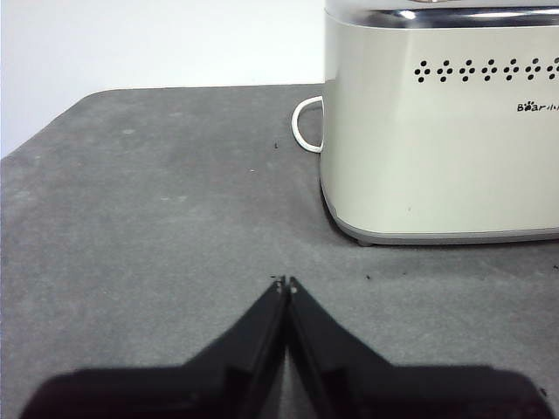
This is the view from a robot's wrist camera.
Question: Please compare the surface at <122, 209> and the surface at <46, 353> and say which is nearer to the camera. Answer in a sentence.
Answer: The surface at <46, 353> is the nearer one.

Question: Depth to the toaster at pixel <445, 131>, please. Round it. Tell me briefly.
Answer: Approximately 10 inches.

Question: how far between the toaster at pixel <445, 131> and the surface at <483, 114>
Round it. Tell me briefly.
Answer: Roughly 1 inch in a straight line.

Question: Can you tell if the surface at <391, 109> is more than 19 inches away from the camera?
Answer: No.

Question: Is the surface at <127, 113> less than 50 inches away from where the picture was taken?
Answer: Yes.

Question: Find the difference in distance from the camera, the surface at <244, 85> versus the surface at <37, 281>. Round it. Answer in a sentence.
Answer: It's 17 inches farther away.

